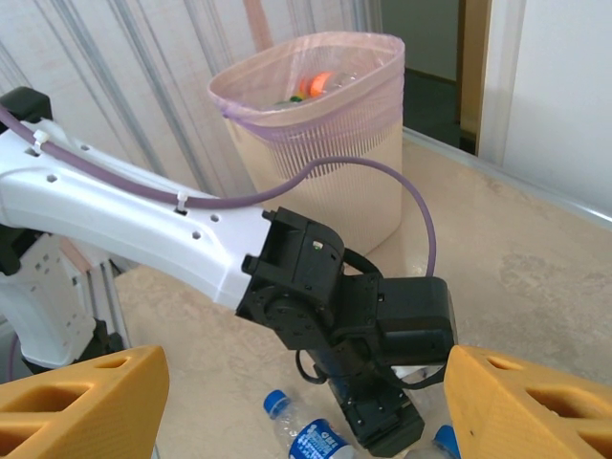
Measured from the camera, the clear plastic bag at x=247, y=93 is 607 millimeters away.
